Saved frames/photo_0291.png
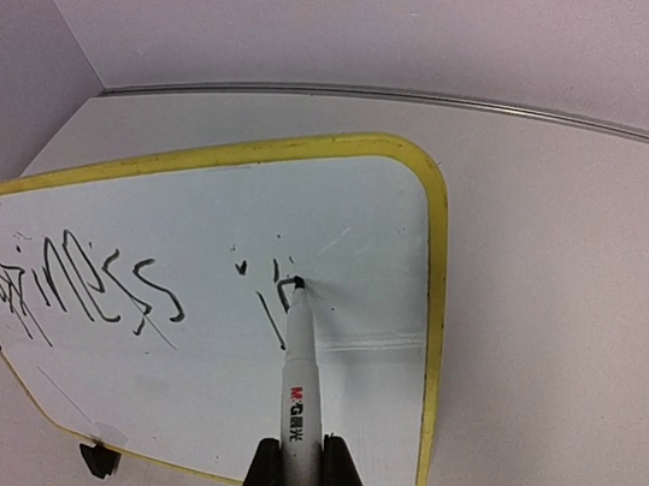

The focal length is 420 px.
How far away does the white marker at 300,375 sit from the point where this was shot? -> ~4.2 inches.
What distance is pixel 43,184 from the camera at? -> ~5.7 inches.
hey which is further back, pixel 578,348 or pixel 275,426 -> Pixel 578,348.
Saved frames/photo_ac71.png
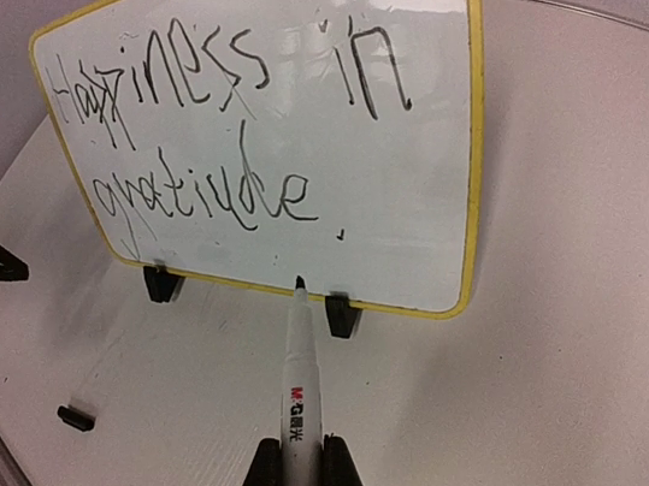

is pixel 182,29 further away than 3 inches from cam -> Yes.
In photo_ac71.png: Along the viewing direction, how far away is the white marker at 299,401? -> ~3.9 inches.
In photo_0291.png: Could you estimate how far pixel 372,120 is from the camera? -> ~17.7 inches.
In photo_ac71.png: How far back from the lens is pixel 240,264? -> ~11.3 inches.
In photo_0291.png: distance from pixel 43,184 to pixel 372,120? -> ~14.5 inches.
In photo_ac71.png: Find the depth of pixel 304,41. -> ~6.5 inches.
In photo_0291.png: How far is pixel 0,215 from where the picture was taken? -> ~6.3 inches.
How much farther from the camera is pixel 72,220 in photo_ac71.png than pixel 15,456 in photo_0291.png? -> 5.5 inches.
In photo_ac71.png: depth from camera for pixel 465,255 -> ~8.4 inches.
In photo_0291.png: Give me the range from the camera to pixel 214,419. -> ~7.8 inches.
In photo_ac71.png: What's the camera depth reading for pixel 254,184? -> ~9.2 inches.
